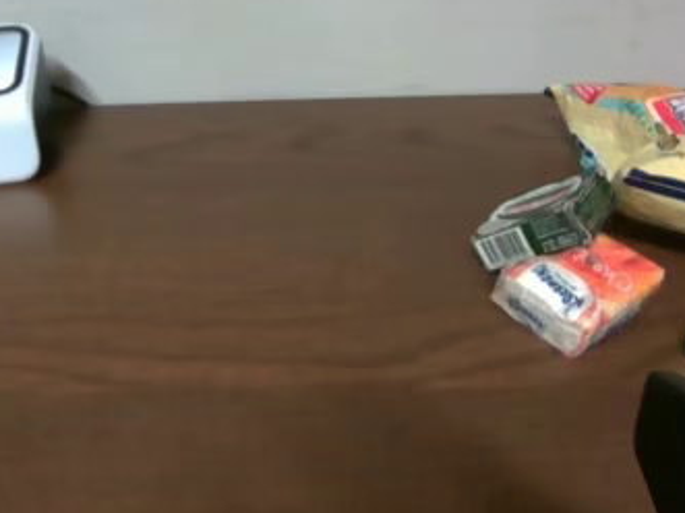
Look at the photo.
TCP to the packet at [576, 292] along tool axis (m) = 0.211
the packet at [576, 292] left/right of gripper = right
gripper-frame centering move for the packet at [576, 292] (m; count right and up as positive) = (0.147, -0.103)
